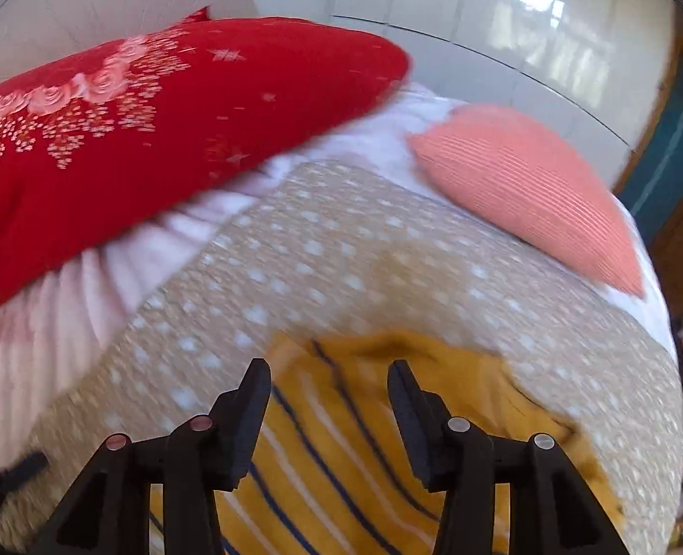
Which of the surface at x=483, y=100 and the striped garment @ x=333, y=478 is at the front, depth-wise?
the striped garment @ x=333, y=478
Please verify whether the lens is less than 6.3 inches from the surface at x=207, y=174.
no
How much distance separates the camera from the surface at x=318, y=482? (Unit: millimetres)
~160 millimetres
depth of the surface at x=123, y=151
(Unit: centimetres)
~18.4 centimetres
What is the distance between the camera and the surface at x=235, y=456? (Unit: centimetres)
~6.5 centimetres
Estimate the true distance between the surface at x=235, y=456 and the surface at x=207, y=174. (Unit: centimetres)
~26.3 centimetres
